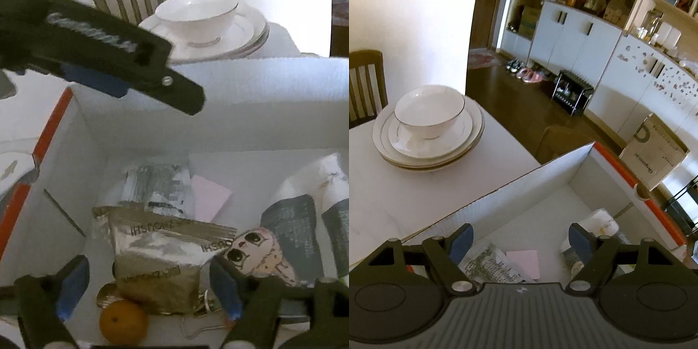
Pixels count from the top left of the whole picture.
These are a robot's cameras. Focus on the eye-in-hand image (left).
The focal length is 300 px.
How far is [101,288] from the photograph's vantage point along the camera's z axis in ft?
0.758

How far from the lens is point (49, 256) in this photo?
0.221 metres

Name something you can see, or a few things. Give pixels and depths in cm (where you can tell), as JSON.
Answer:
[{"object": "pink note", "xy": [210, 194], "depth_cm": 27.4}, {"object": "clear printed packet", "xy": [157, 186]}, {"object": "gold snack bag", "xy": [161, 251], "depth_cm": 20.0}]

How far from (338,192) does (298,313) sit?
0.123 m

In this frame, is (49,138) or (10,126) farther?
(10,126)

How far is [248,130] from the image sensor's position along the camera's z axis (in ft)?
0.934

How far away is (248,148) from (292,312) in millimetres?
240

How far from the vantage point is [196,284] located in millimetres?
194

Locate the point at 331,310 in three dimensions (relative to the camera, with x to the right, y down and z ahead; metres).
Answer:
(0.042, 0.034, 0.066)

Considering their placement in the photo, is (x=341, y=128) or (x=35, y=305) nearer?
(x=35, y=305)

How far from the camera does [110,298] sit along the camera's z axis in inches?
8.67

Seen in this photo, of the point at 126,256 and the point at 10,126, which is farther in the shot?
the point at 10,126

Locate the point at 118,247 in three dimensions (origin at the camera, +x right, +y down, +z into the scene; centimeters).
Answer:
(-3.8, 5.0, 20.3)

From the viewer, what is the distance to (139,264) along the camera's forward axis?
0.656 feet

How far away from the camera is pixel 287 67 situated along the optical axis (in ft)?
0.742

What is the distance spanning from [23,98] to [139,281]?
44.6 cm

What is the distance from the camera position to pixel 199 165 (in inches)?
12.20

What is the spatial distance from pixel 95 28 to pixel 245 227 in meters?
0.204
